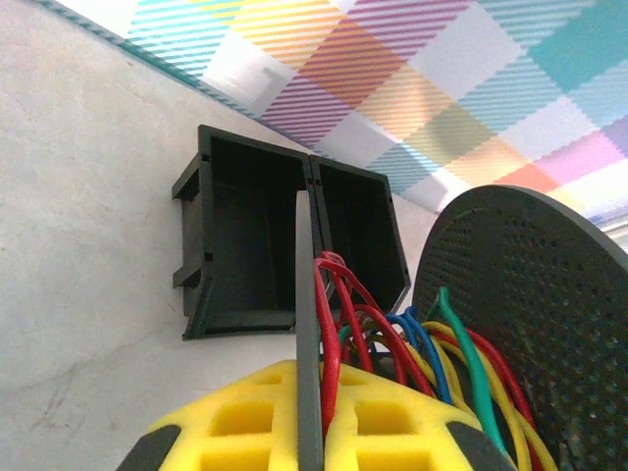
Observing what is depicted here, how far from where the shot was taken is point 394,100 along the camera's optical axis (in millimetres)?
473

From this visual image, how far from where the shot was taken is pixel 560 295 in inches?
3.59

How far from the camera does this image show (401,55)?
0.419m

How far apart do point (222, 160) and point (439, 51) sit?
260 millimetres

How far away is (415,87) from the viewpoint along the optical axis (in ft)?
1.492

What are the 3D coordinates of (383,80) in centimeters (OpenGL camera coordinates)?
(8.8, 18.3, -45.0)

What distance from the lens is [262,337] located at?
389mm

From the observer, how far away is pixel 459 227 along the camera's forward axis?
13.2cm

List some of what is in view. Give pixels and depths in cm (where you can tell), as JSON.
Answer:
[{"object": "black spool", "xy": [540, 324], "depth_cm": 9.8}, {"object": "open black box", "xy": [255, 245], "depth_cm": 42.1}, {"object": "desk", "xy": [88, 245], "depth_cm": 32.4}, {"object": "cables", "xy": [330, 353]}]

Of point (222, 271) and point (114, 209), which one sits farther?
point (222, 271)

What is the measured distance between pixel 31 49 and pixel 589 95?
593mm

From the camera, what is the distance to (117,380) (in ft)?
0.988

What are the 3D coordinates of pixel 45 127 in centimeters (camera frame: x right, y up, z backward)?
(-23.2, 9.7, -33.7)

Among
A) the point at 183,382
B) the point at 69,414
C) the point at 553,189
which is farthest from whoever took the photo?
the point at 553,189

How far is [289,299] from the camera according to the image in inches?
15.46

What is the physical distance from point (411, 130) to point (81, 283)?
0.421 metres

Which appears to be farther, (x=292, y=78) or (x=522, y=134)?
(x=522, y=134)

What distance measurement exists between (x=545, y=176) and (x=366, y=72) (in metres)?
0.333
